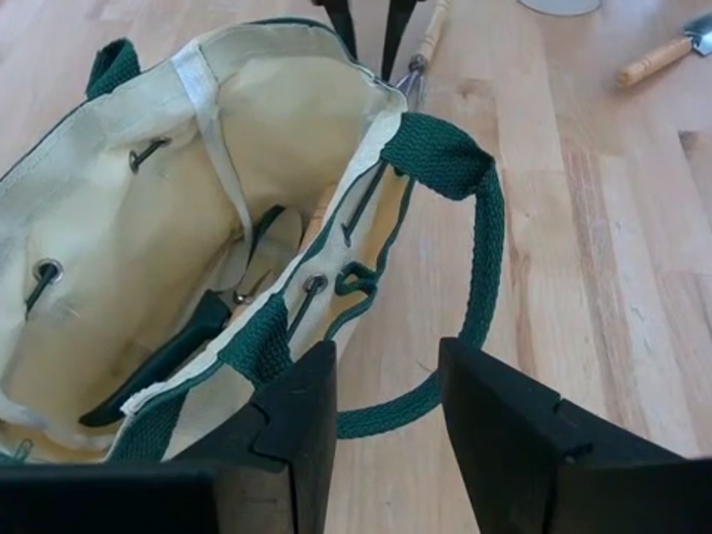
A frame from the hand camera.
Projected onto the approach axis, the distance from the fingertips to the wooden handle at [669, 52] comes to 13.5 in.
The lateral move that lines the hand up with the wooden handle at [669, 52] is 10.5 in right.
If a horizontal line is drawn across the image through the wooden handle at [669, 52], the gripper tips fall below it.
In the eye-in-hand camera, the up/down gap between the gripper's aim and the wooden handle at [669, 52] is 3.6 in up.
